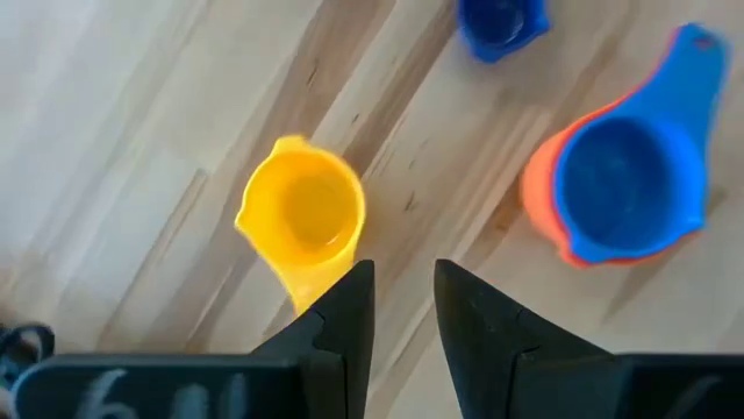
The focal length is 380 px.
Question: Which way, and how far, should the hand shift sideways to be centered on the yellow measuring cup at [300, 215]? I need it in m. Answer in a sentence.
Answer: Lining my fingers up with the yellow measuring cup at [300, 215] takes a sideways move of 0.061 m left.

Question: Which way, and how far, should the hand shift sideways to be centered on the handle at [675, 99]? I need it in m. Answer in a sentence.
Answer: Lining my fingers up with the handle at [675, 99] takes a sideways move of 0.148 m right.

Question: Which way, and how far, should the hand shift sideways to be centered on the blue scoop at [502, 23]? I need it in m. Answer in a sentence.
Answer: Lining my fingers up with the blue scoop at [502, 23] takes a sideways move of 0.074 m right.

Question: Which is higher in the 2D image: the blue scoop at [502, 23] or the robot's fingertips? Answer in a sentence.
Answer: In the 2D image, the blue scoop at [502, 23] appears higher than the robot's fingertips.

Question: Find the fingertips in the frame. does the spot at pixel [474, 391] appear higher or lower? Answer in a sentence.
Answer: The spot at pixel [474, 391] is lower in the frame.

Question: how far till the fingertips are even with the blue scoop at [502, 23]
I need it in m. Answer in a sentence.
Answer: The blue scoop at [502, 23] lies ahead of the gripper tips, along the gripper axis, by 0.180 m.

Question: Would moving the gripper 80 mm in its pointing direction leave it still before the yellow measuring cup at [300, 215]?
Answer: yes

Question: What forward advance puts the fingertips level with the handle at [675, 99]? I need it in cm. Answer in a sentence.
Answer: Along where the gripper points, the separation between its tips and the handle at [675, 99] is 10.9 cm.

